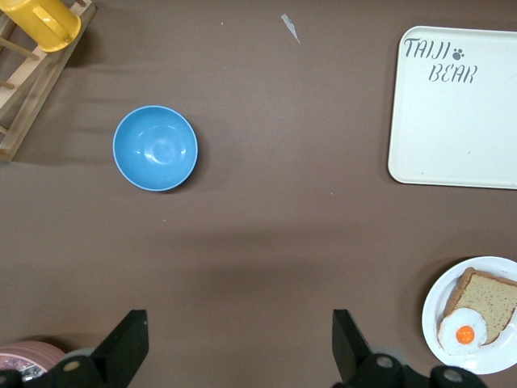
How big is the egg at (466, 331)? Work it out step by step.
Real size ≈ 8.0 cm
Endpoints: (439, 331), (486, 331)
Apparent size = 486 - 439 = 47 px
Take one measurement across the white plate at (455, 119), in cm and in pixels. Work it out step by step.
Real size ≈ 26.7 cm
Endpoints: (452, 185), (460, 29)
Apparent size = sqrt((460 - 452)^2 + (185 - 29)^2) = 156 px
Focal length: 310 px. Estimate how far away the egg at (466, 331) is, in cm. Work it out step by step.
Depth = focal length * real size / apparent size = 310 * 8.0 / 47 = 52.8 cm
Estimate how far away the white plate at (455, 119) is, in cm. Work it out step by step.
Depth = focal length * real size / apparent size = 310 * 26.7 / 156 = 53.1 cm
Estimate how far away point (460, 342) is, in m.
0.555
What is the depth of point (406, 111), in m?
0.545
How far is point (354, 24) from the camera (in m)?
0.532
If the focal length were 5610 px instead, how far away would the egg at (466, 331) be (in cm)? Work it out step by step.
Depth = focal length * real size / apparent size = 5610 * 8.0 / 47 = 954.9 cm
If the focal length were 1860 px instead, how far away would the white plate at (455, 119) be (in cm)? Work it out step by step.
Depth = focal length * real size / apparent size = 1860 * 26.7 / 156 = 318.3 cm
